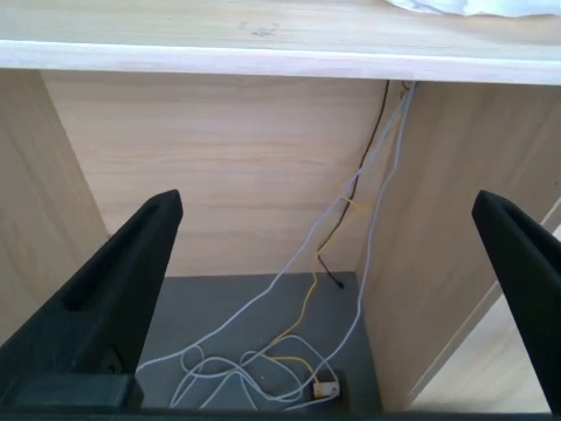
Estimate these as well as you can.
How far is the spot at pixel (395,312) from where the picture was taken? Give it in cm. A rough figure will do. Roughly 95 cm from the viewpoint.
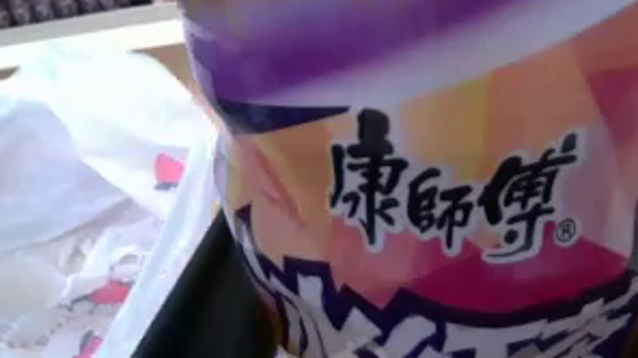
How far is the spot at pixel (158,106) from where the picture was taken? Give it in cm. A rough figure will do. Roughly 46 cm from the viewpoint.
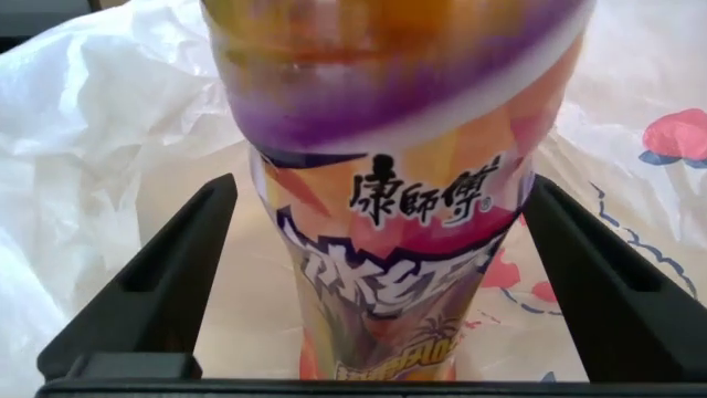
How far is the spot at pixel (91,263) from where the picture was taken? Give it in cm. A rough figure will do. Roughly 11 cm from the viewpoint.
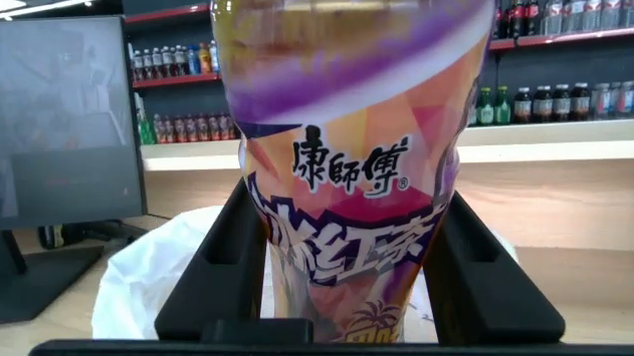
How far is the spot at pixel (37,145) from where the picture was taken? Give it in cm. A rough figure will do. Roughly 47 cm from the viewpoint.
